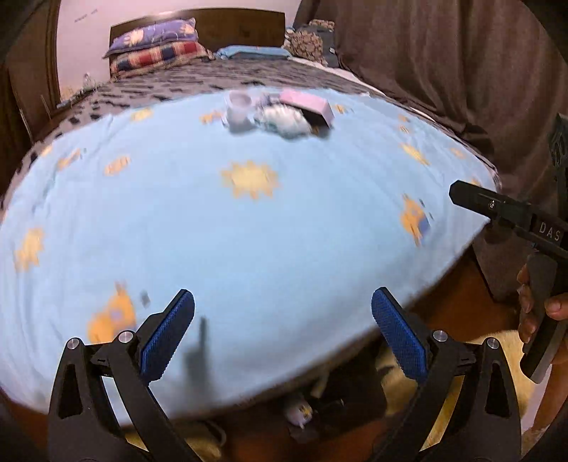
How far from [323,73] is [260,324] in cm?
131.9

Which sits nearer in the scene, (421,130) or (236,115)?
(236,115)

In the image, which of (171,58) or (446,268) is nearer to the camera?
(446,268)

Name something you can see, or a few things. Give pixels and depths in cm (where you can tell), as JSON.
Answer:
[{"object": "blue sheet", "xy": [249, 231], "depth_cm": 17.5}, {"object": "dark bin", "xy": [359, 395]}, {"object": "pink box", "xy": [307, 103], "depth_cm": 28.1}, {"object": "pale roll", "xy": [239, 107], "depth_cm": 28.1}, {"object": "crumpled white wad", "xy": [284, 121], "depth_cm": 27.9}, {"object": "small plush toy", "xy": [300, 412], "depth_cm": 35.4}]

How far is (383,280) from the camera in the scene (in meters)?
0.173

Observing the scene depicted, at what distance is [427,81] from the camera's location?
768 millimetres

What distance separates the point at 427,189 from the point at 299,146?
185 mm

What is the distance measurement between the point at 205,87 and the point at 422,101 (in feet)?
3.519

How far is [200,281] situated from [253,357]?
0.063 meters

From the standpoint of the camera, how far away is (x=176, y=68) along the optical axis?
88.5 cm

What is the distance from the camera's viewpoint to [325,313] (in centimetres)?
14.9

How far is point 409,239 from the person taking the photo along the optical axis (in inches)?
7.59

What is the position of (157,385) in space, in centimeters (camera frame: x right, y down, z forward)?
(-8.4, 10.3, 9.8)

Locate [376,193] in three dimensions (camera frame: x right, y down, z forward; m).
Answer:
(0.101, -0.039, 0.225)

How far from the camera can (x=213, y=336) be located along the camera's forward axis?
12.1cm

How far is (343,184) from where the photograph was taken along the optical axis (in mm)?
229

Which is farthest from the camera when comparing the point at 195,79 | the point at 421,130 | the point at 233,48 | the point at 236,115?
the point at 233,48

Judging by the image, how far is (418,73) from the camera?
77.1 cm
